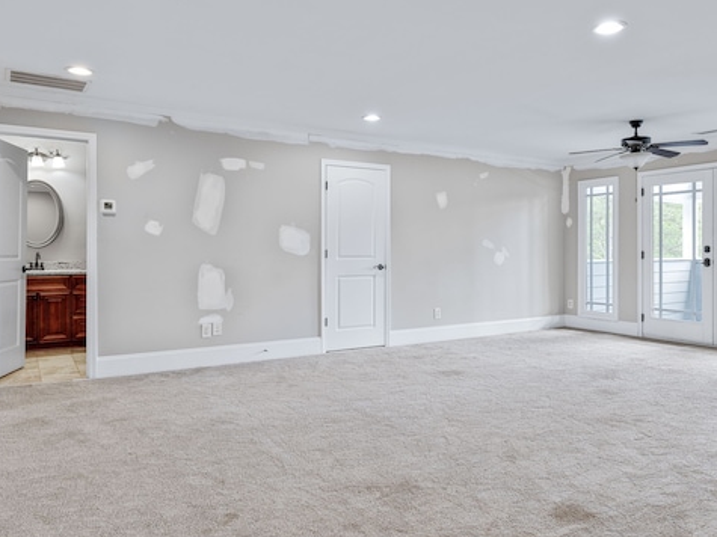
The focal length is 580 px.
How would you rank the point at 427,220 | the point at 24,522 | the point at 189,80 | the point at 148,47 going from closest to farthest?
the point at 24,522 → the point at 148,47 → the point at 189,80 → the point at 427,220

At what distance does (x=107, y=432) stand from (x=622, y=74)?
4145mm

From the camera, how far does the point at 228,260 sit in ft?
18.3

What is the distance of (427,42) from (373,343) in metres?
3.68

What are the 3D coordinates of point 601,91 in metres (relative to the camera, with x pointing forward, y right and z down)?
(4.45, 1.92, -1.40)

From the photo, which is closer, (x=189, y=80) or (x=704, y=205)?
(x=189, y=80)

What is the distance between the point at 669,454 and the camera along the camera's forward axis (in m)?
2.93

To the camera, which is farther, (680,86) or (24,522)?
(680,86)

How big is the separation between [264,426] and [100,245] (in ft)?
8.00

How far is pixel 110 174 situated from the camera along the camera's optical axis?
5.06 m

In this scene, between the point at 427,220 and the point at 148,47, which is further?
the point at 427,220

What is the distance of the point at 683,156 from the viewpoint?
6513mm

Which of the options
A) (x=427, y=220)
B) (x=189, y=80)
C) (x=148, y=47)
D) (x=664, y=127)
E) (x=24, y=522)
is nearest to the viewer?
(x=24, y=522)

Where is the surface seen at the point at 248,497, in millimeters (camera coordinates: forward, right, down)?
(2533, -473, 990)

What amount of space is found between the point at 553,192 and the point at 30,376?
21.4 feet

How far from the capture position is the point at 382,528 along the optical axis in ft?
7.22

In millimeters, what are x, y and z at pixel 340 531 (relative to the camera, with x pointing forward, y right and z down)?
(2191, -66, 996)

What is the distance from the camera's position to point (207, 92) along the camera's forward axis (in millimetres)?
4675

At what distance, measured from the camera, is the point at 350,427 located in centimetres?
353

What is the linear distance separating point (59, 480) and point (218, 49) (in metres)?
2.57

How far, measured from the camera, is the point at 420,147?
673 centimetres

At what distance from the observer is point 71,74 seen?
4.27m

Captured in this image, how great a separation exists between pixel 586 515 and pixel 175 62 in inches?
142
